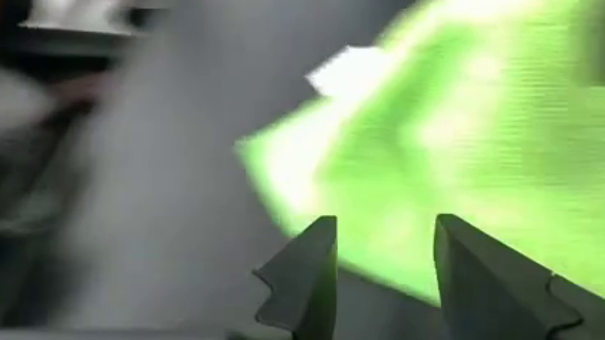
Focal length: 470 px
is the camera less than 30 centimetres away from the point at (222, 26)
yes
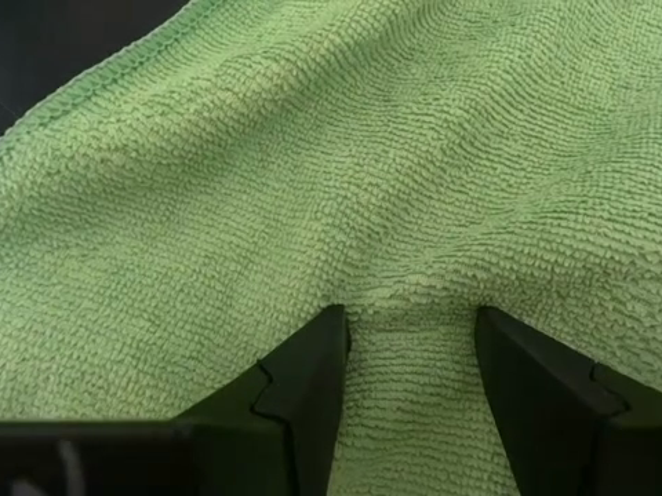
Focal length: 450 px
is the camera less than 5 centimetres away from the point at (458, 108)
no
